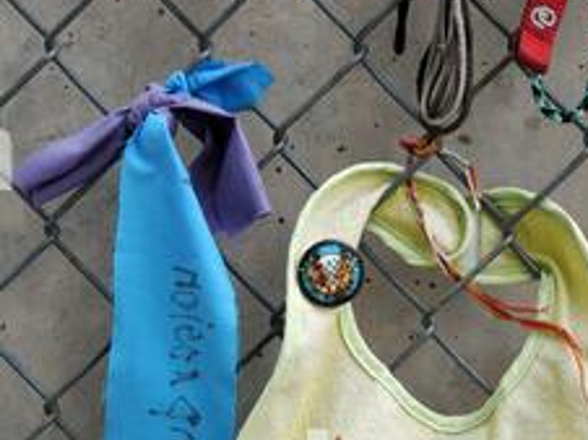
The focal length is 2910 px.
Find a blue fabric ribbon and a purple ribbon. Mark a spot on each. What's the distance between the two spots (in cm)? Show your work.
Blue fabric ribbon: pixel (165, 305), depth ~ 135.8 cm
Purple ribbon: pixel (178, 108), depth ~ 133.9 cm
Gap across the image ~ 9.0 cm
Depth gap = 135.8 - 133.9 = 1.9 cm
Straight-line distance = sqrt(gap across the image**2 + depth gap**2) = sqrt(9.0**2 + 1.9**2) = 9.2 cm
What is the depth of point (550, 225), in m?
1.365
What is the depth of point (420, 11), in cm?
141.9
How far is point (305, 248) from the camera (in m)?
1.353
